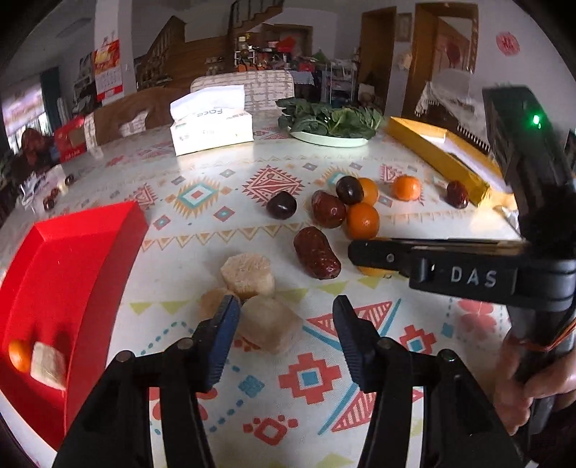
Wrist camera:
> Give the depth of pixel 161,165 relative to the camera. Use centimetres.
30.5 centimetres
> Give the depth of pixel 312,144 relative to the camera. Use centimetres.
35.5 centimetres
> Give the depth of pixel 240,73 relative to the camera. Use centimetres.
64.7 centimetres
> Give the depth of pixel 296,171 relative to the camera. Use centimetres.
28.2 centimetres
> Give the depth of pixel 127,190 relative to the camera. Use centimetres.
25.7 centimetres
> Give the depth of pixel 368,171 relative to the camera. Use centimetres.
29.3 centimetres
